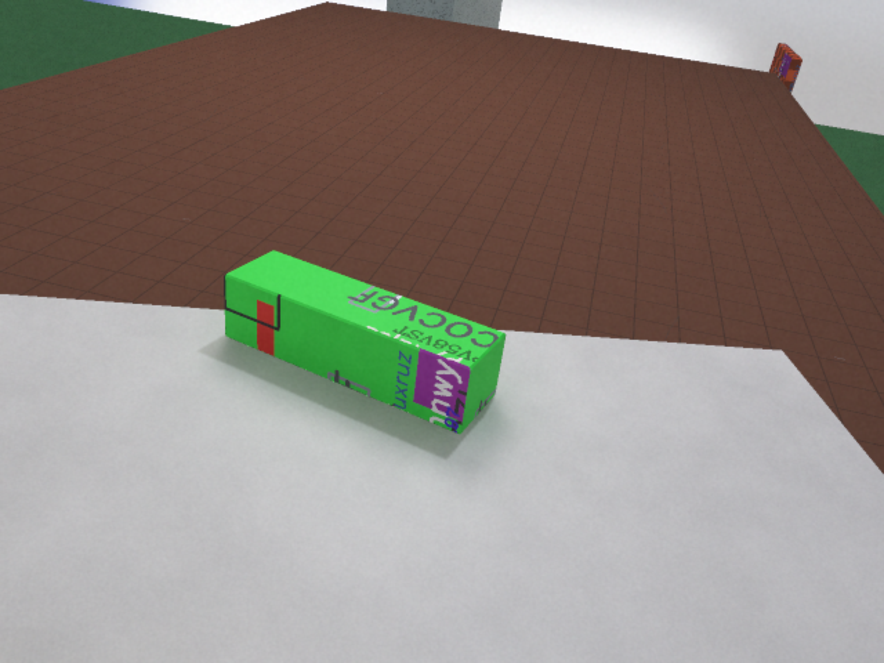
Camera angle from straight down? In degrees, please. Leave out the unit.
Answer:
60
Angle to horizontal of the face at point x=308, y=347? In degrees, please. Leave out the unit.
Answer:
90
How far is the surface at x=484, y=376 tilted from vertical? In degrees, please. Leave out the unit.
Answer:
0
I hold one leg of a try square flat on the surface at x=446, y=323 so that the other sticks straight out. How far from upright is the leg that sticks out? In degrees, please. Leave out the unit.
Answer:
0
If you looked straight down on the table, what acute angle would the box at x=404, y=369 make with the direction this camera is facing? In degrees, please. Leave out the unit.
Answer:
66
